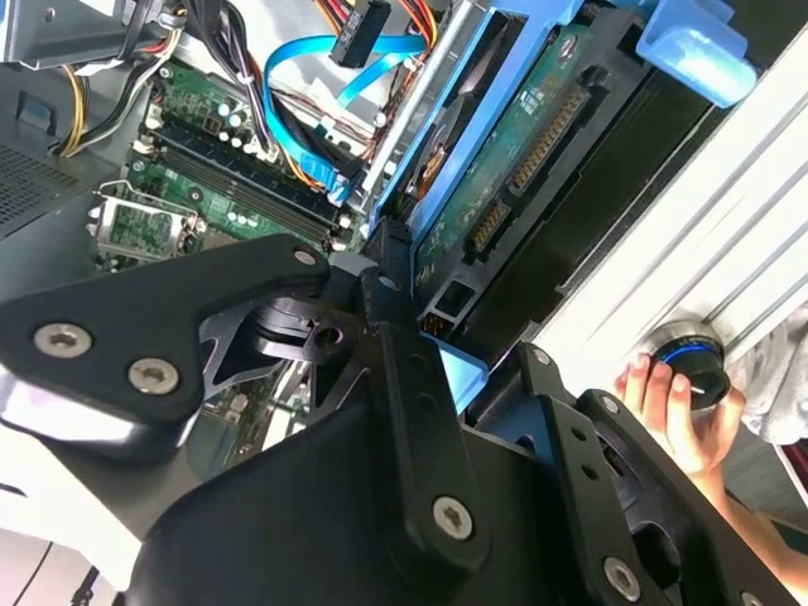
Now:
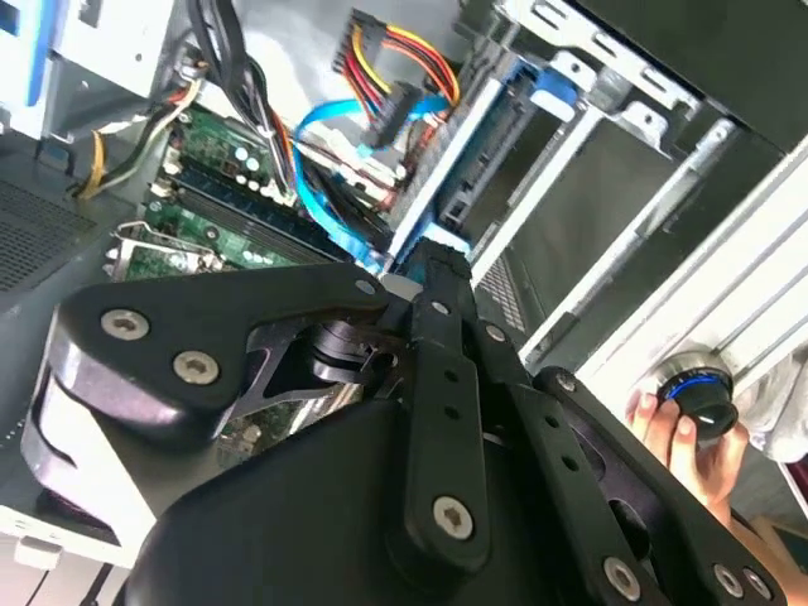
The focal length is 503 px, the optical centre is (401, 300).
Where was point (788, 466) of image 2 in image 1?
[784, 449]
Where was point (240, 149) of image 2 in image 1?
[223, 105]
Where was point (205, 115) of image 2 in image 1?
[186, 71]
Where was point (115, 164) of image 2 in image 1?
[96, 122]
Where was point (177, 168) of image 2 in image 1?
[158, 123]
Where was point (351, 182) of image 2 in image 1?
[334, 139]
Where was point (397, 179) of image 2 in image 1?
[377, 128]
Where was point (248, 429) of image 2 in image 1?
[235, 398]
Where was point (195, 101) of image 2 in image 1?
[175, 55]
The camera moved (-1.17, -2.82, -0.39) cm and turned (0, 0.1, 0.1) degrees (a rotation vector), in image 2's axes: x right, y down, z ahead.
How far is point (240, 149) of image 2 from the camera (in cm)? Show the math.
In image 1: (223, 105)
Lens distortion: small
With the camera's turn undone = (223, 105) rotated by (0, -0.1, -0.1) degrees = (222, 105)
Disparity in y = 105 - 149 = -44 px
Pixels from centre = 105 - 300 = -195 px
Depth = (focal length × move down - pixels from centre × move ahead) / disparity = (503 × (-2.82) - (-195) × (-0.39)) / (-44) = (-1418.46 - 76.05) / (-44) = -1494.51 / (-44) = 34.0 cm
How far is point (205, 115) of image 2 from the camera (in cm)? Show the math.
In image 1: (186, 71)
Lens distortion: small
With the camera's turn undone = (186, 71) rotated by (0, -0.1, -0.1) degrees = (185, 71)
Disparity in y = 71 - 115 = -44 px
Pixels from centre = 71 - 300 = -229 px
Depth = (focal length × move down - pixels from centre × move ahead) / disparity = (503 × (-2.82) - (-229) × (-0.39)) / (-44) = (-1418.46 - 89.31) / (-44) = -1507.77 / (-44) = 34.3 cm
